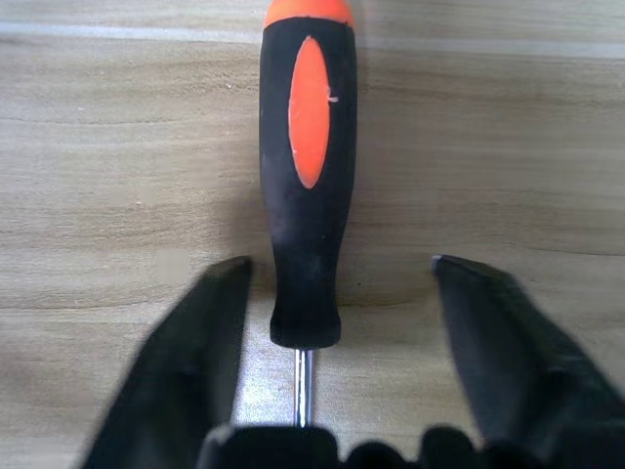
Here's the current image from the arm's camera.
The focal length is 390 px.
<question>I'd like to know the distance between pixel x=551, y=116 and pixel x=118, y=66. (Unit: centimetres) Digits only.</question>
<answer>12.5</answer>
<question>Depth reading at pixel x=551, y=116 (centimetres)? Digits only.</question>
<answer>11.1</answer>
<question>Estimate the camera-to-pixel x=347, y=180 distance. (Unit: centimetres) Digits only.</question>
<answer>9.6</answer>
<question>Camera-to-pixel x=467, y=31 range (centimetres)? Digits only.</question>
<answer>10.9</answer>
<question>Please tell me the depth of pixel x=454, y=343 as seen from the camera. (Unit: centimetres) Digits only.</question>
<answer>9.7</answer>
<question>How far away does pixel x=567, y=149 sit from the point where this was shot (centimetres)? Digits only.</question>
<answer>11.1</answer>
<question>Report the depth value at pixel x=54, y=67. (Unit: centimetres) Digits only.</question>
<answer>10.9</answer>
